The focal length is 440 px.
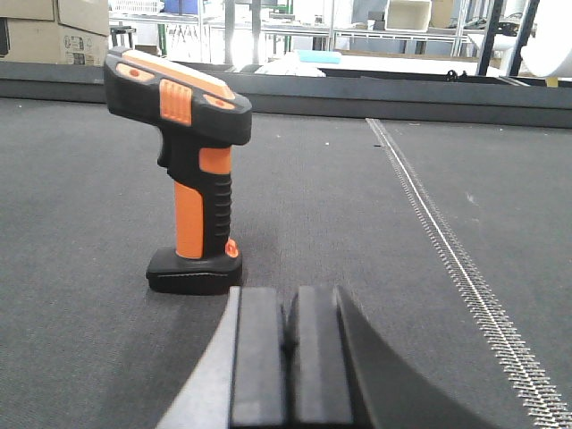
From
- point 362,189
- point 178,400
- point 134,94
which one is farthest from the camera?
point 362,189

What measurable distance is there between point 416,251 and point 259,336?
38.2cm

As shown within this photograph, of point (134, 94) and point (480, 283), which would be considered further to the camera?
point (480, 283)

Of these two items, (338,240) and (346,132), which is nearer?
(338,240)

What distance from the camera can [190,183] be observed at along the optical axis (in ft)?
1.105

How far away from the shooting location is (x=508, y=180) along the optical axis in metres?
0.654

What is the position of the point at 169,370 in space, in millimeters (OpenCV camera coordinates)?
(-76, 111, 291)

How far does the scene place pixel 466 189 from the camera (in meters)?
0.611

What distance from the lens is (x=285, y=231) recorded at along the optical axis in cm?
48.0

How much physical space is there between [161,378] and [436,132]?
744 mm

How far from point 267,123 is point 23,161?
1.414 feet

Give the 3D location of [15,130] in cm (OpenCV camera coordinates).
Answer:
(-45.9, -11.9, 76.2)

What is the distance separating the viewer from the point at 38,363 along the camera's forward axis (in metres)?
0.291

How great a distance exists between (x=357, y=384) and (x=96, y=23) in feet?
4.035

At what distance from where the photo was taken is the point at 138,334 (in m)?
0.319

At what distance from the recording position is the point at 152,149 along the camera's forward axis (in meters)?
0.707

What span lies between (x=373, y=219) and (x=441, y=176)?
0.198 metres

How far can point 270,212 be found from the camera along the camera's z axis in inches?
20.48

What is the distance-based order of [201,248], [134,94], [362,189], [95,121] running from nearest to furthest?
[134,94] → [201,248] → [362,189] → [95,121]

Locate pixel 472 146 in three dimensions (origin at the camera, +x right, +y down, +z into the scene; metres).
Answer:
(0.336, -0.099, 0.804)

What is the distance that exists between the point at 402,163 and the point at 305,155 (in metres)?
0.155

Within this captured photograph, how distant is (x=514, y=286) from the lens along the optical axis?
401 mm

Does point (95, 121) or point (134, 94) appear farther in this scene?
point (95, 121)
